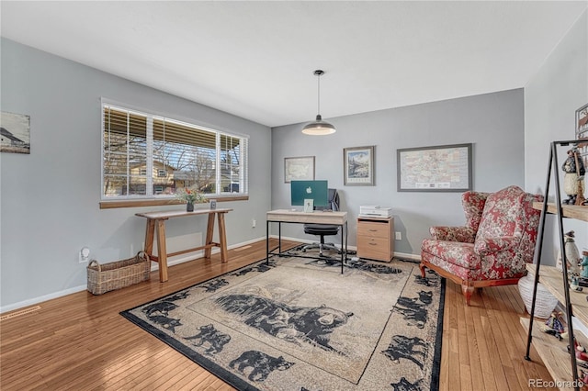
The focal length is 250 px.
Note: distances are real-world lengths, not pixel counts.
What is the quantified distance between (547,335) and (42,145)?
175 inches

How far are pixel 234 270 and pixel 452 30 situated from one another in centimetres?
345

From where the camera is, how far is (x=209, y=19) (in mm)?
1980

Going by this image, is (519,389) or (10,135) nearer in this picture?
(519,389)

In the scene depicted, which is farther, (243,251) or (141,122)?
(243,251)

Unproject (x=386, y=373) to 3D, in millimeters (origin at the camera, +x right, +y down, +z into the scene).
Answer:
(560, 1077, 1525)

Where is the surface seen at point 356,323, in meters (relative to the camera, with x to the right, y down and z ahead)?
(0.52, 1.06, 2.08)

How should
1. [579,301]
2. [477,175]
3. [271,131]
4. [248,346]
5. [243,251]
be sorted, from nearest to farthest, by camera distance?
[579,301] < [248,346] < [477,175] < [243,251] < [271,131]

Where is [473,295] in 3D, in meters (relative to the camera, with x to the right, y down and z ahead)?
(1.87, 1.04, 2.62)

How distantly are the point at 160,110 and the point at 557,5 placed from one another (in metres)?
4.09

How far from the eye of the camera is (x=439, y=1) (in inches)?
69.8

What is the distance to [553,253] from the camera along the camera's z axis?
8.56ft

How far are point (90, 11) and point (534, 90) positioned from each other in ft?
14.6

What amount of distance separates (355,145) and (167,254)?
3.42 meters

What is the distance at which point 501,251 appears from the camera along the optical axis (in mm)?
2367

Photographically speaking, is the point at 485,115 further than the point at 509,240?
Yes

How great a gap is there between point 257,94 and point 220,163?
1492 millimetres

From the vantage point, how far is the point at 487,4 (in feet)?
5.89

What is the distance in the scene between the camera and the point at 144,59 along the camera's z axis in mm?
2596

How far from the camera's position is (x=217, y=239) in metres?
4.29

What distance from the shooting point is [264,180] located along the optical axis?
17.7ft

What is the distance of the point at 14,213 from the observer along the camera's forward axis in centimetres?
233

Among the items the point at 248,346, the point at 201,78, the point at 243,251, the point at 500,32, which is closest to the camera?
the point at 248,346
